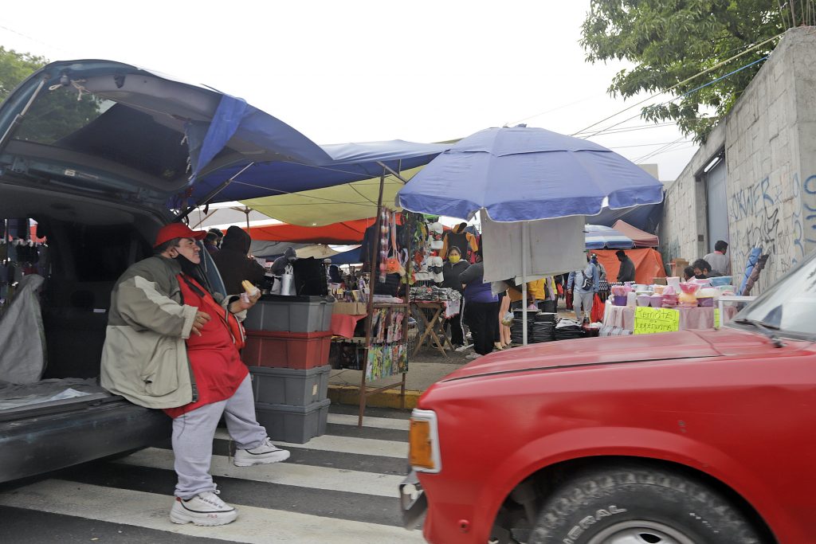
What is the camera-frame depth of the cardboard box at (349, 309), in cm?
660.5
